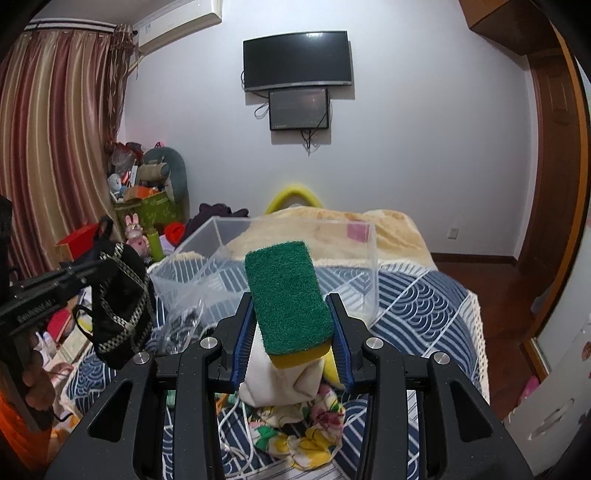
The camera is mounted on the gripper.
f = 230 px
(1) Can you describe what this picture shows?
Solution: A gripper is in front of a cluttered bed with a clear plastic bin, cloths and bags on it, in a room with striped curtains and a wall-mounted screen.
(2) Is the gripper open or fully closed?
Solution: It is partly open, with a sponge between its jaws.
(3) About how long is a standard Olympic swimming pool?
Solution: An Olympic swimming pool is 50 metres long.
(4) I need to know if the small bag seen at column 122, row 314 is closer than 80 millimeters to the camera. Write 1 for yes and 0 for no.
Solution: 0
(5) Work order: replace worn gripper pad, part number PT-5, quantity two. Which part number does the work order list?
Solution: PT-5
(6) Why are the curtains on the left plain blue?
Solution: They aren't; they're striped red and beige.
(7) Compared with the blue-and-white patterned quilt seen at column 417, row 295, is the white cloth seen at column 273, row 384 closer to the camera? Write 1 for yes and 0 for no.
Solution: 1
